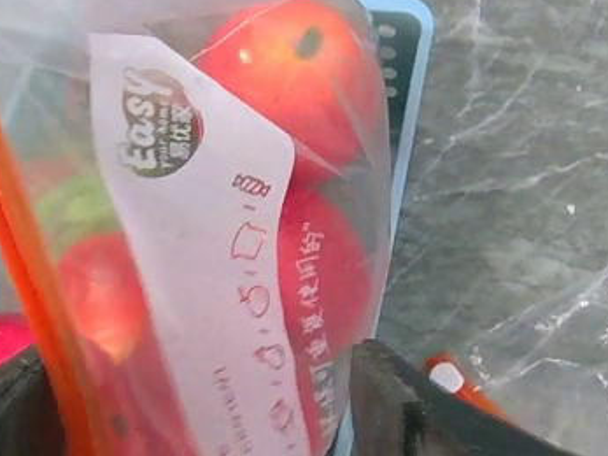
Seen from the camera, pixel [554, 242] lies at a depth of three hundred sixty-eight millimetres.
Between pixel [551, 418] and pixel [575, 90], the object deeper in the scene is pixel [575, 90].
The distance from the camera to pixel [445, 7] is four hundred forty-one millimetres.
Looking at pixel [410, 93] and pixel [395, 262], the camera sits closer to pixel [410, 93].
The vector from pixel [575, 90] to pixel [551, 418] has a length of one hundred eighty-five millimetres.
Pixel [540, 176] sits three hundred eighty-five millimetres from the camera.
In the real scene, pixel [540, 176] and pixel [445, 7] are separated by one hundred twenty-eight millimetres, point to point.
